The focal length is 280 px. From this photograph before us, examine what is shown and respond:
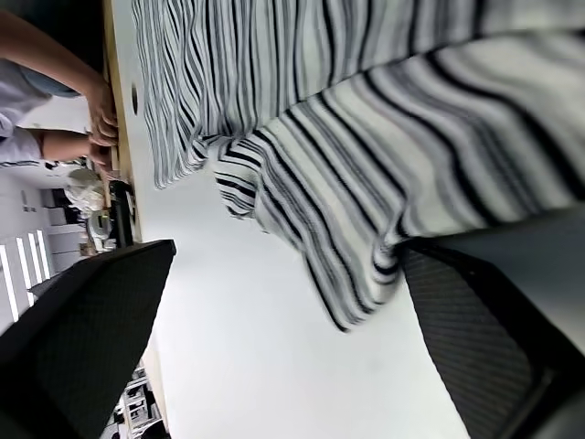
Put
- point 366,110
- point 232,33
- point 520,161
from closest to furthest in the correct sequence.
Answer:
point 520,161
point 366,110
point 232,33

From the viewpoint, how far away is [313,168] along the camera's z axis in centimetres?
11.0

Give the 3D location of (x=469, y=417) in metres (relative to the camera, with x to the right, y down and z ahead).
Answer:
(0.039, 0.040, 0.061)

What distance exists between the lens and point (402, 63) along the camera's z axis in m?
0.08

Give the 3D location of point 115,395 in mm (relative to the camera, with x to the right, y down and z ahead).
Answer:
(-42, 38, 65)

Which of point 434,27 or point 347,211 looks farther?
point 347,211

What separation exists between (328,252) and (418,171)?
4.6 centimetres

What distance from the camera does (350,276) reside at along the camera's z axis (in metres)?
0.11

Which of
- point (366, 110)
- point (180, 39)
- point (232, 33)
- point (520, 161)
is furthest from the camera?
point (180, 39)

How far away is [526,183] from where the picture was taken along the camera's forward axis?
6.5 centimetres

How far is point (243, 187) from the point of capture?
0.15 m

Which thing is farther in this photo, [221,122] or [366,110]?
[221,122]

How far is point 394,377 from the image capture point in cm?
10.2

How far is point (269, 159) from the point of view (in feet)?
0.42

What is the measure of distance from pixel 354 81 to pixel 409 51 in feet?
0.06

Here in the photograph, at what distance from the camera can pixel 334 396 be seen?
13.0cm

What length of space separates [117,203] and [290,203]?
0.65m

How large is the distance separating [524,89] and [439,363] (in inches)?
2.70

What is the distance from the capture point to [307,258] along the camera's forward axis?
0.12m

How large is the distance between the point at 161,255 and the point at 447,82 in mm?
96

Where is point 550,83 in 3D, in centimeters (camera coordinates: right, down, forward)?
(5.5, -3.2, 5.8)

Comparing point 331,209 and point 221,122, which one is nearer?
point 331,209
